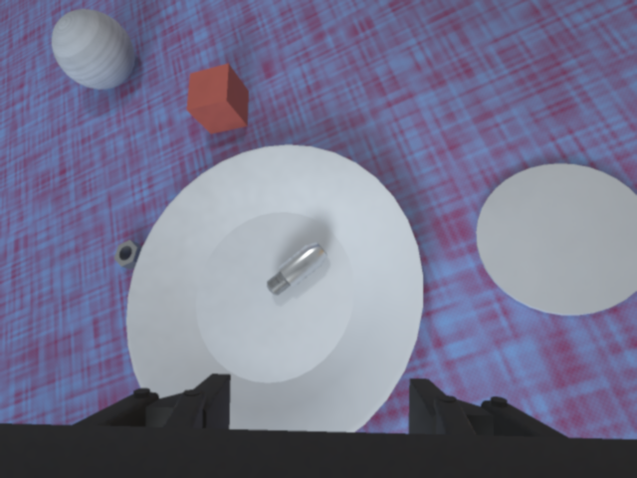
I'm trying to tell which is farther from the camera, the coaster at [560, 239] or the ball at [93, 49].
The ball.

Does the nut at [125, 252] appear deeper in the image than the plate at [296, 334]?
Yes.

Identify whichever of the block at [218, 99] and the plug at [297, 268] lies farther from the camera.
The block.

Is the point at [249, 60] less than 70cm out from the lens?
Yes.

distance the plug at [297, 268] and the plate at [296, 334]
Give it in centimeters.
4.3cm.

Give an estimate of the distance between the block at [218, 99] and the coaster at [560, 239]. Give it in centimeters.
25.1cm.

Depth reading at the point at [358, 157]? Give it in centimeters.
29.4cm.

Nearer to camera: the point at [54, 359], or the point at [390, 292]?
The point at [390, 292].

